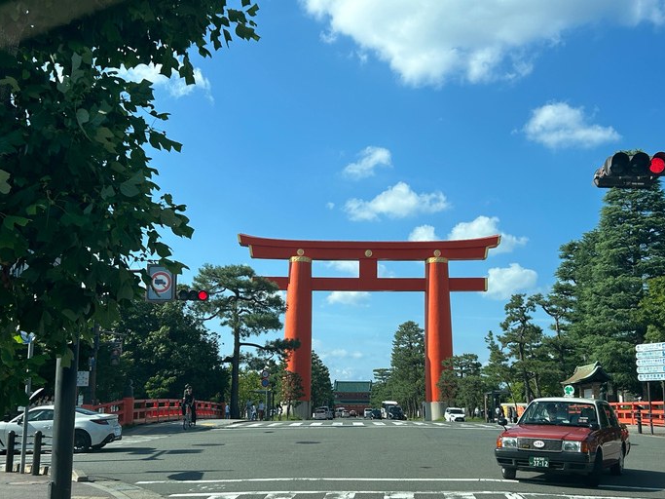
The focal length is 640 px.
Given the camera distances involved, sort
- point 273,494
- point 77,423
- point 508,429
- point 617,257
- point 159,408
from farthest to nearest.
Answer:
1. point 617,257
2. point 159,408
3. point 77,423
4. point 508,429
5. point 273,494

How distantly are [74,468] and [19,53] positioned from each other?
9497 millimetres

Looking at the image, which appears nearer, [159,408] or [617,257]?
[159,408]

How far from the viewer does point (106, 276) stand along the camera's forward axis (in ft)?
14.6

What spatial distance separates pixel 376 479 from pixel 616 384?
3792 centimetres

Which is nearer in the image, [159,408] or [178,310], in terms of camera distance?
[159,408]

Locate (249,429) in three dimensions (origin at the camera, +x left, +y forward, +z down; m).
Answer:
(3.24, 25.01, 7.03)

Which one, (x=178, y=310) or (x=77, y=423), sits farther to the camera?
(x=178, y=310)

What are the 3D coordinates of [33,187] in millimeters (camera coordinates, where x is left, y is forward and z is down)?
(2089, 4485, -432)

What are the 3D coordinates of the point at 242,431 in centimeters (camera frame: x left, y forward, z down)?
(333, 2373, 675)

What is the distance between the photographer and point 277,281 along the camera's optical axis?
4947cm

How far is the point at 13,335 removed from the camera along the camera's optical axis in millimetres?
5642

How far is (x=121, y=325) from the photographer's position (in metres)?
50.2

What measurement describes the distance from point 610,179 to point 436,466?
20.5 feet

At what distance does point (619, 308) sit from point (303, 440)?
32429mm

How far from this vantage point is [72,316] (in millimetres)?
4732

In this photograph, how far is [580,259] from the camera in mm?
56871

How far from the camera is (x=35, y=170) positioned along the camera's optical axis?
4724mm

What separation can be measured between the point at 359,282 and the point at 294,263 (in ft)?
16.9

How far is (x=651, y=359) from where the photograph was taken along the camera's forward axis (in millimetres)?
26127

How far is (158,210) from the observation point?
193 inches

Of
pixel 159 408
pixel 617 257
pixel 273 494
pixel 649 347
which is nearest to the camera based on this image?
pixel 273 494

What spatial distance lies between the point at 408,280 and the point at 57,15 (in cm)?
4510
